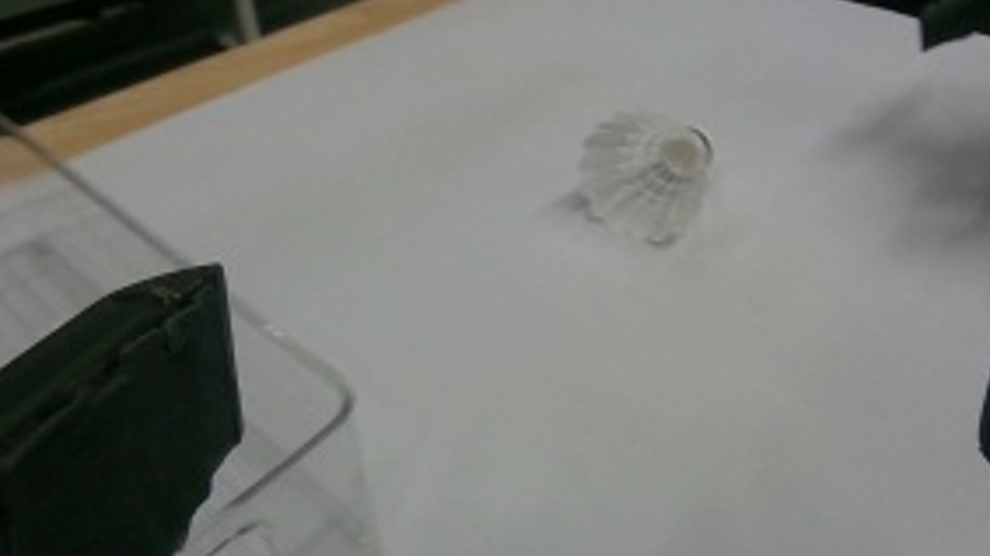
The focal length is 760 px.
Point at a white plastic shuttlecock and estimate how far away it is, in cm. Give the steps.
Pixel: (645, 162)
Edges: (585, 154), (701, 193)
Size in the image = √((701 - 585)² + (193 - 154)²) = 122 px
Real size ≈ 6.1 cm
Distance from the camera = focal length × real size / size in the image = 760 × 6.1 / 122 = 38.0 cm
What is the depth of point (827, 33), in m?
0.559
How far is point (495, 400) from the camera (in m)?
0.292
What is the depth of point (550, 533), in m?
0.249
